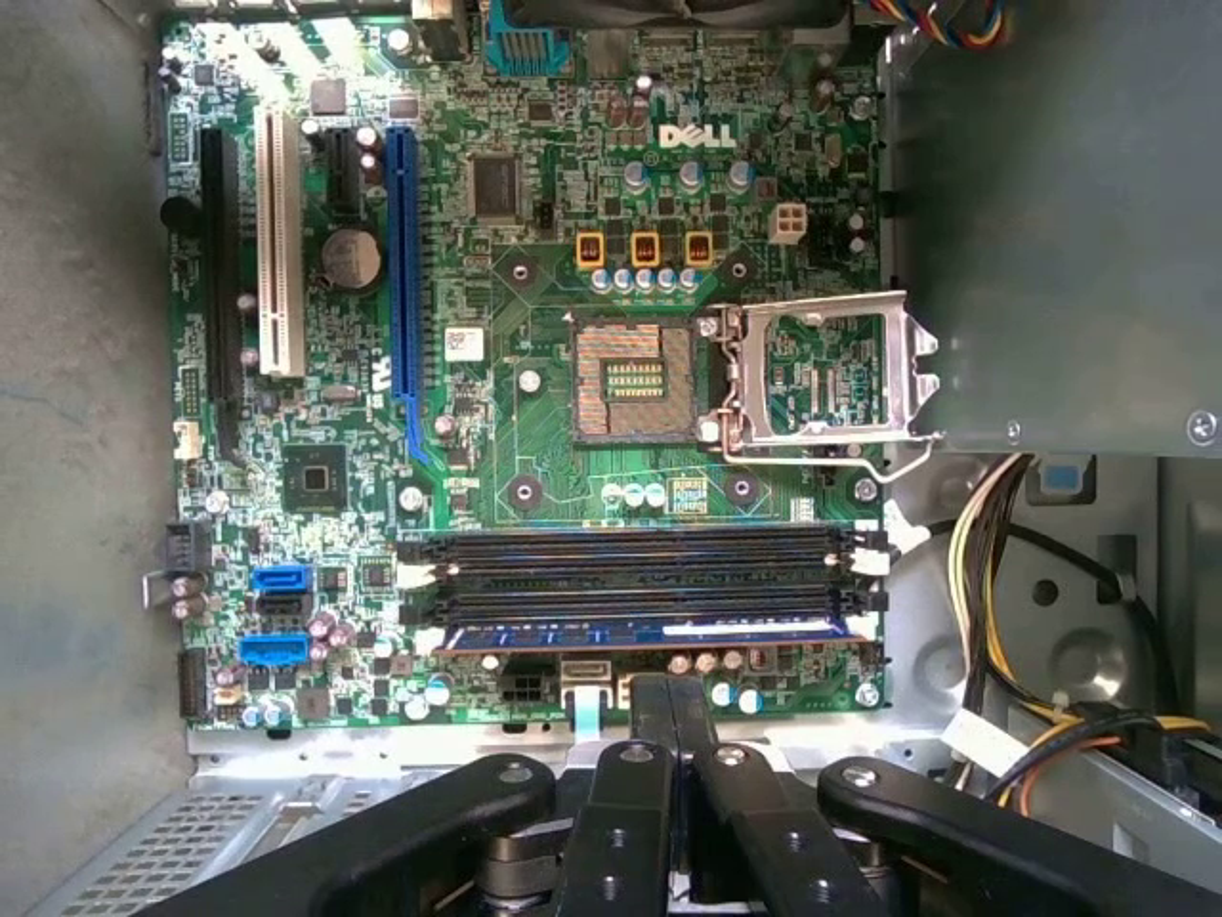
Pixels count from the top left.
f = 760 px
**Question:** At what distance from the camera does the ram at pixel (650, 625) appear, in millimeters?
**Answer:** Estimated at 247 millimeters.

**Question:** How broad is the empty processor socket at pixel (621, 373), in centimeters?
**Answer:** About 4.1 centimeters.

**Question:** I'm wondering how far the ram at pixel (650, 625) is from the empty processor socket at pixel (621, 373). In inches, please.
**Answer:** Estimated: 3.4 inches.

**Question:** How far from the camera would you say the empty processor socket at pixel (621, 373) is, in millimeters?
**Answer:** It's 259 millimeters away.

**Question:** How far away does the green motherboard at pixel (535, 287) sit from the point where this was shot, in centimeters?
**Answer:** Maybe 25.8 centimeters.

